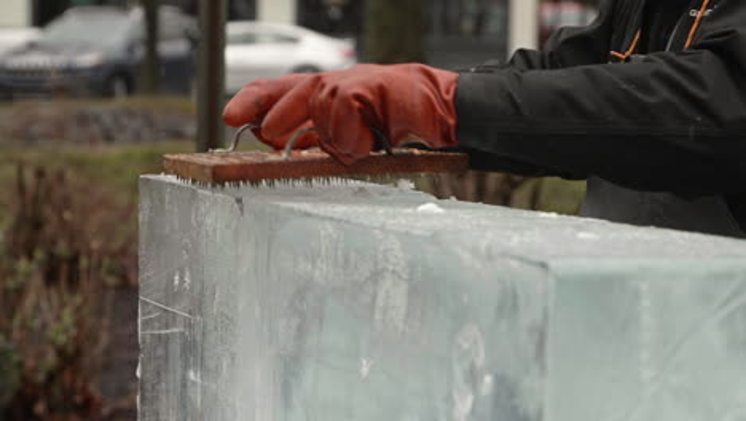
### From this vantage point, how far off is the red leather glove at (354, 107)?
The range from the camera to the red leather glove at (354, 107) is 163 centimetres.

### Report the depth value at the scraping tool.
In camera coordinates, the scraping tool has a depth of 170 centimetres.

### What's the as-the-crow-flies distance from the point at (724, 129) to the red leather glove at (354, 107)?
The distance from the point at (724, 129) to the red leather glove at (354, 107) is 33 centimetres.

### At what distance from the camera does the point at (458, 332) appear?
From the viewpoint of this photo, the point at (458, 332) is 146 centimetres away.

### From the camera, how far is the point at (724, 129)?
Measured from the camera, the point at (724, 129) is 167 centimetres away.

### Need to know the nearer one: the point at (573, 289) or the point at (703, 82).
Out of the point at (573, 289) and the point at (703, 82), closest to the camera is the point at (573, 289).

